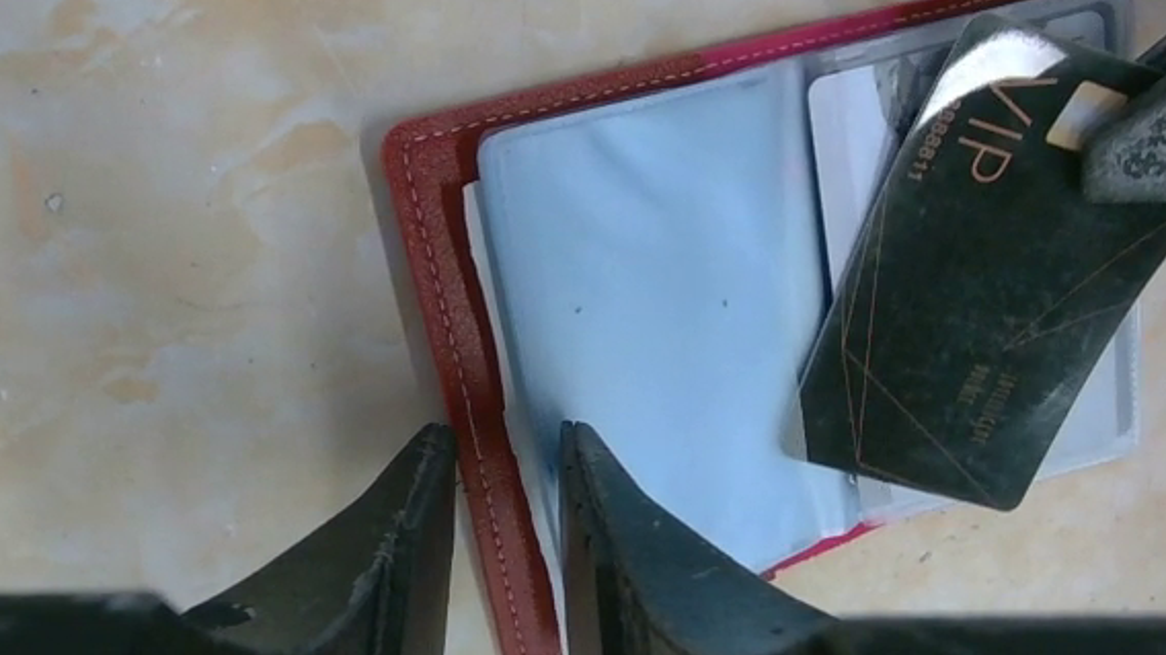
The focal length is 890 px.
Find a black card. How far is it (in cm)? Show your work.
Position in the image: (998, 270)
Opposite edges: (897, 480), (1110, 54)
Size in pixels = √((1110 - 897)² + (480 - 54)²) = 476 px
Real size ≈ 8.3 cm
Depth = focal length · real size / size in pixels = 890 · 8.3 / 476 = 15.5 cm
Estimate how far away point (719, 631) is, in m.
0.068
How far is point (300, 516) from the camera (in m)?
0.148
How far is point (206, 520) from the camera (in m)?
0.142
